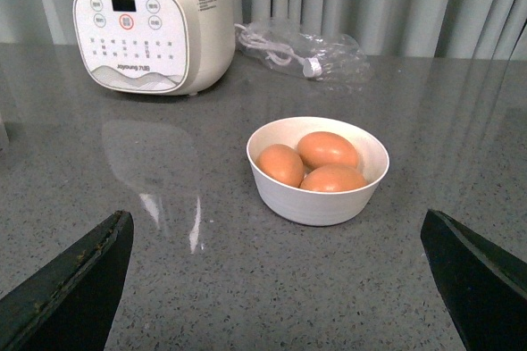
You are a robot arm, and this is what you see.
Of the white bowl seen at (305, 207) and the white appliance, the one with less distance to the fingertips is the white bowl.
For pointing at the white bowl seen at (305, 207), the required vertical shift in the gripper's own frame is down.
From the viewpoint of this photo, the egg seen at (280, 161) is 29.9 cm away.
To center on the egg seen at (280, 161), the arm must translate right.
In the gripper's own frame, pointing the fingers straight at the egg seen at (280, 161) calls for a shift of 2.3 cm right and 9.5 cm down.
